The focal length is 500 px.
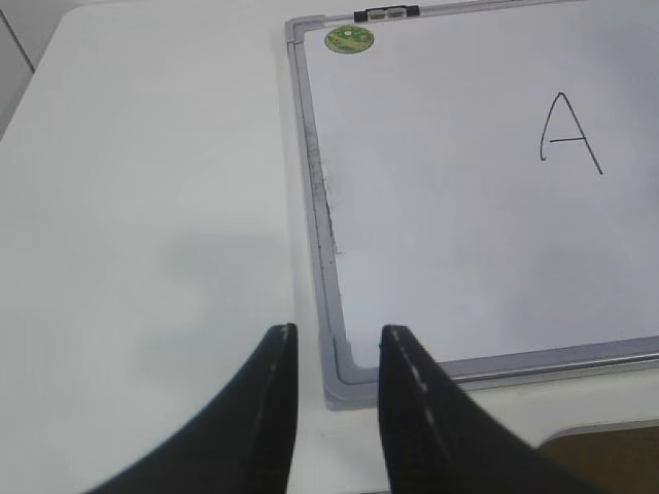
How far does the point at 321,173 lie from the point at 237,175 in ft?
0.248

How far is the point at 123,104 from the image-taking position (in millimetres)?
523

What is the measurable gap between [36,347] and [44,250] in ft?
0.287

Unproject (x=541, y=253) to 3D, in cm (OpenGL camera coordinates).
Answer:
(15.9, -1.7, -38.3)

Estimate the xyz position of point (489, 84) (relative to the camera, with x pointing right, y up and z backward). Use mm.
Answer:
(160, 145, -508)

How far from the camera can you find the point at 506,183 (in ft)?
1.404

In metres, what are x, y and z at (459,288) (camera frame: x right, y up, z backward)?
(0.095, -0.042, -0.368)

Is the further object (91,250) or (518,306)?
(91,250)

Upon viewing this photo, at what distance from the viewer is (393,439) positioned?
0.329 feet

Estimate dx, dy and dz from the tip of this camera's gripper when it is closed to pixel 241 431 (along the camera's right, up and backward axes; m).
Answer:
(-0.016, 0.006, 0.045)

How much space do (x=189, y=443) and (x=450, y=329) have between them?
0.297m

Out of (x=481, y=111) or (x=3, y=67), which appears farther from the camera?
(x=3, y=67)

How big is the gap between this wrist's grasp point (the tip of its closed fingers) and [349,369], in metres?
0.223

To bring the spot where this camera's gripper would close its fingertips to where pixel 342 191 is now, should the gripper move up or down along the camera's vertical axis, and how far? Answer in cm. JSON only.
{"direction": "up", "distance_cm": 6.8}

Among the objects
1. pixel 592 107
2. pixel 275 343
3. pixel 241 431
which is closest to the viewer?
pixel 241 431

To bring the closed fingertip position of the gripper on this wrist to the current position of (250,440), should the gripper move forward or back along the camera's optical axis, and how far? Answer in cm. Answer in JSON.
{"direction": "back", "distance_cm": 4.8}

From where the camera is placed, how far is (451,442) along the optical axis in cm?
7.2

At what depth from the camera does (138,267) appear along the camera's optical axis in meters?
0.397

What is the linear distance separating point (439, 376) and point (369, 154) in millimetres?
378

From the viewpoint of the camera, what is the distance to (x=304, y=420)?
31.8 centimetres

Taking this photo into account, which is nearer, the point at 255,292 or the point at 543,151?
the point at 255,292

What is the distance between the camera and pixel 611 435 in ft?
0.998

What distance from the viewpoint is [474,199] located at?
41.9 cm

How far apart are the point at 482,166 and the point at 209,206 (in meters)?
0.238

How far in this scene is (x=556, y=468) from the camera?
67 mm

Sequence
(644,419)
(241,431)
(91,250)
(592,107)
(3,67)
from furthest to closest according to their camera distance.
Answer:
1. (3,67)
2. (592,107)
3. (91,250)
4. (644,419)
5. (241,431)

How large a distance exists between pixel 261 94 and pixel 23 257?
264mm
